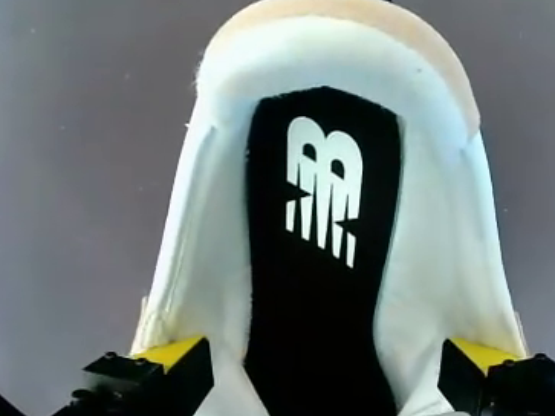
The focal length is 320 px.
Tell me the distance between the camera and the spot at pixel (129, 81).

168 millimetres.

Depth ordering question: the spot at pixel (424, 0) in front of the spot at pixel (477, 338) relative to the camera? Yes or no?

No.

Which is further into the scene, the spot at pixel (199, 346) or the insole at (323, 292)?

The insole at (323, 292).

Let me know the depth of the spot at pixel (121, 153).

179 millimetres.

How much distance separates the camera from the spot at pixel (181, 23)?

155 millimetres.

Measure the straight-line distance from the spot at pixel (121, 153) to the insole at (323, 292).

142 millimetres.

